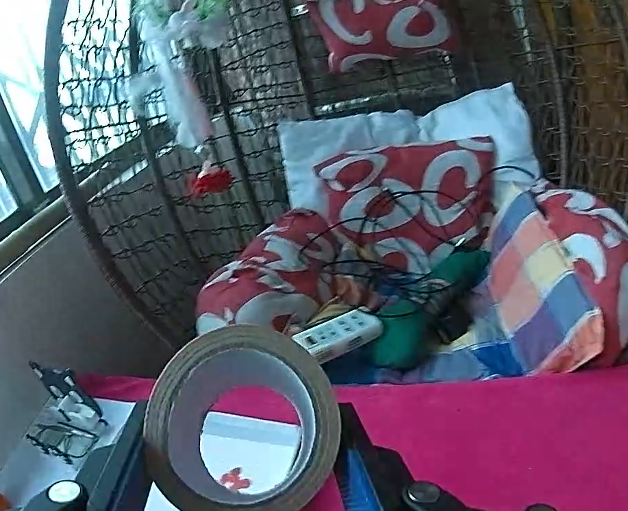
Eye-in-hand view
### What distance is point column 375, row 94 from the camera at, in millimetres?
Approx. 933 millimetres

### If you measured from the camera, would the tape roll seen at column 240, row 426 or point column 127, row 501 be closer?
Point column 127, row 501

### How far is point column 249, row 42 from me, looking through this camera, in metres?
Approx. 0.886 metres

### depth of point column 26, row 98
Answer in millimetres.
Approx. 791 millimetres

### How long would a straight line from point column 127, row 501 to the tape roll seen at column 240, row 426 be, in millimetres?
Approx. 416 millimetres

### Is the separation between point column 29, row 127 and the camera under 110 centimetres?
Yes

